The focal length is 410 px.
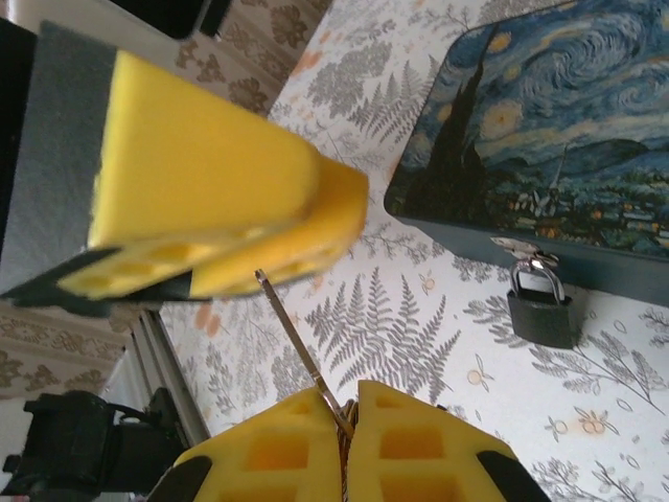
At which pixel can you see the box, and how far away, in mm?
[554, 136], 181 mm

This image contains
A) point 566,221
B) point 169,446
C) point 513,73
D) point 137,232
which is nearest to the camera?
point 137,232

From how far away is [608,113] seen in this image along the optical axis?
6.55 inches

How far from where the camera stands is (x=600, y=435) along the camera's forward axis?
0.189 m

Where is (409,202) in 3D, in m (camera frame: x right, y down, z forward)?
(0.041, -0.027, 0.231)

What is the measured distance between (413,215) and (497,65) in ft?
0.311

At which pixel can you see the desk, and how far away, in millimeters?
[418,314], 289 millimeters

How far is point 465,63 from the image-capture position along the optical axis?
0.242 m

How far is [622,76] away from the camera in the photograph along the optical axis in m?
0.168

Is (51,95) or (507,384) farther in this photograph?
(507,384)

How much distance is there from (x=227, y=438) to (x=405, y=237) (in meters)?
0.272

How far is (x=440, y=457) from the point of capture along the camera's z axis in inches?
2.56

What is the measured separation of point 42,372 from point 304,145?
2.522ft

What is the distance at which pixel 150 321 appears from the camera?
65.6cm

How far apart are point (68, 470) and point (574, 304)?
41.0 centimetres

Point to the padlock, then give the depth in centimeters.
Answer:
(540, 303), 20.3 centimeters

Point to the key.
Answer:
[303, 350]

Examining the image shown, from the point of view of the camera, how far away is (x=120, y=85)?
0.064 m

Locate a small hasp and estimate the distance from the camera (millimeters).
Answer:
(514, 247), 191 millimeters

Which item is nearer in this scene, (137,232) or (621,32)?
(137,232)

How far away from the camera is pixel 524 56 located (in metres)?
0.211

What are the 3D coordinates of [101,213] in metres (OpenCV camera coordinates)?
(-0.036, -0.006, 0.062)
